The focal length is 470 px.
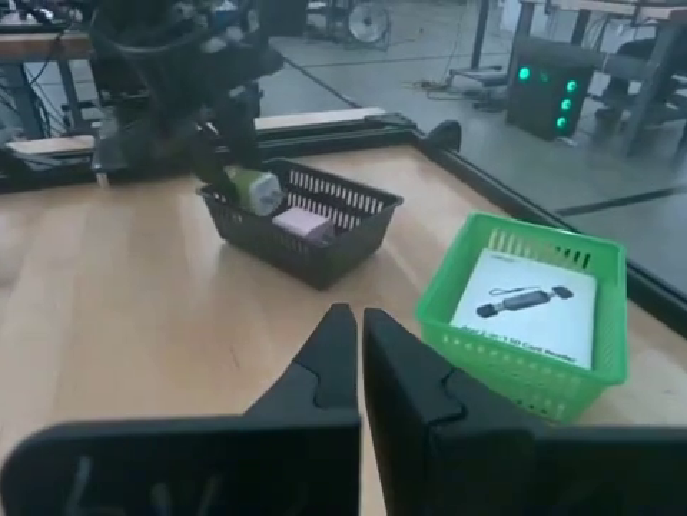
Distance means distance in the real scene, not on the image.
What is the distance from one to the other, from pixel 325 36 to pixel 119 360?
5.33 metres

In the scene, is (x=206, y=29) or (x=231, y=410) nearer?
(x=231, y=410)

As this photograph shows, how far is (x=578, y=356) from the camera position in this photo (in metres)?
0.29

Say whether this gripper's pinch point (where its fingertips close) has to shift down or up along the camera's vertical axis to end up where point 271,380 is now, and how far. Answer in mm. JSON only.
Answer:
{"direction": "down", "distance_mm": 63}

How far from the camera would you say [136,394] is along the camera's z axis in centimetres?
29.1

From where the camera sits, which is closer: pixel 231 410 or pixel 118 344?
pixel 231 410

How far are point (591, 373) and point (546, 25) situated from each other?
4223 mm

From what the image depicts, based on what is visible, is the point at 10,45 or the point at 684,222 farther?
the point at 684,222

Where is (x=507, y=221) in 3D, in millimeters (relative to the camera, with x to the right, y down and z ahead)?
(132, -29, 381)

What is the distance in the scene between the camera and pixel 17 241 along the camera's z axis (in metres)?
0.44

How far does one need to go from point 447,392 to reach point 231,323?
303 millimetres

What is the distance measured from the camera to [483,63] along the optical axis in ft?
14.75

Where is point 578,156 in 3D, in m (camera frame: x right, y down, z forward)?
(1.577, -0.676, 3.162)

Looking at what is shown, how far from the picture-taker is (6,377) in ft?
0.98

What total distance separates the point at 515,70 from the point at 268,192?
378.9cm

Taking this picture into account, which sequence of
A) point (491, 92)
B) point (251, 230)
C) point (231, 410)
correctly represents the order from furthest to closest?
point (491, 92)
point (251, 230)
point (231, 410)

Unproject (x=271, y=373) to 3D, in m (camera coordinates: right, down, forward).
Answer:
(-0.049, 0.078, 0.313)

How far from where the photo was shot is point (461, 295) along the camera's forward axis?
0.33 m

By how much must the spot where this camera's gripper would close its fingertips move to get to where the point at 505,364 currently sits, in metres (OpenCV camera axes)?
(0.087, 0.044, 0.164)

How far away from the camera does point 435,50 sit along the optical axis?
15.773ft

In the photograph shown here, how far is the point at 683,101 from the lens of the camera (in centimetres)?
324.4

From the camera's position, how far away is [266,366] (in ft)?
1.04

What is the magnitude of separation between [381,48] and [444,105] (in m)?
1.35

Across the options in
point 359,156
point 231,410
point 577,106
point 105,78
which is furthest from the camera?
point 577,106

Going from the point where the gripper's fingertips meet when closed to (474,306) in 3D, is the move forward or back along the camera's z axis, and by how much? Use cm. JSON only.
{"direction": "forward", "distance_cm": 21.3}

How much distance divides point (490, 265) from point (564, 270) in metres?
0.06

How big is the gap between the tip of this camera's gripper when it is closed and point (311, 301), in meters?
0.27
